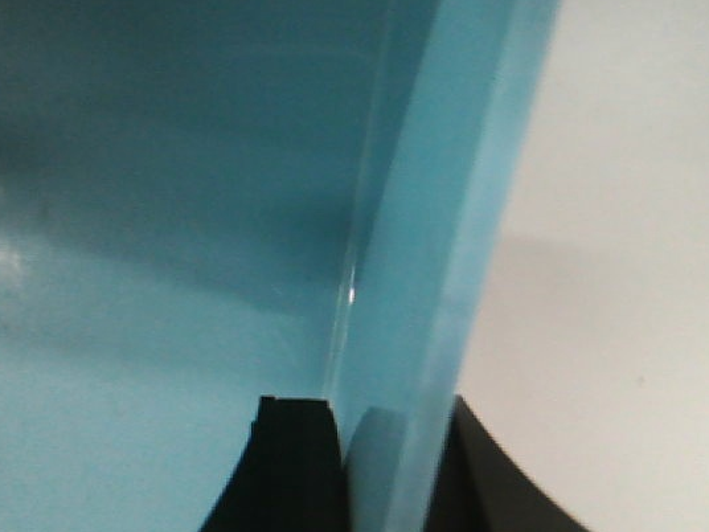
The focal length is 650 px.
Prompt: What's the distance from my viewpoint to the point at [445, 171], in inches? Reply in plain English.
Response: The point at [445, 171] is at a depth of 4 inches.

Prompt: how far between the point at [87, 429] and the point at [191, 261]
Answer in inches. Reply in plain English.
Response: A string stretched from the point at [87, 429] to the point at [191, 261] would measure 2 inches.

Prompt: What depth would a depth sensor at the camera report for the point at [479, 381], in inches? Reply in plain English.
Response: The distance between the camera and the point at [479, 381] comes out to 8 inches.

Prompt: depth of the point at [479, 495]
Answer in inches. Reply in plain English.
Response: In camera coordinates, the point at [479, 495] has a depth of 3 inches.

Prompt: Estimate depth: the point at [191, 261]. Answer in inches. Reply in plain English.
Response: Looking through the camera, the point at [191, 261] is about 7 inches away.

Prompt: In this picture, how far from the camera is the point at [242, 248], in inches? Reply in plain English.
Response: Relative to the camera, the point at [242, 248] sits at a depth of 7 inches.

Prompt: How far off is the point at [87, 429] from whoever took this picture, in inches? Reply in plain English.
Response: The point at [87, 429] has a depth from the camera of 7 inches.

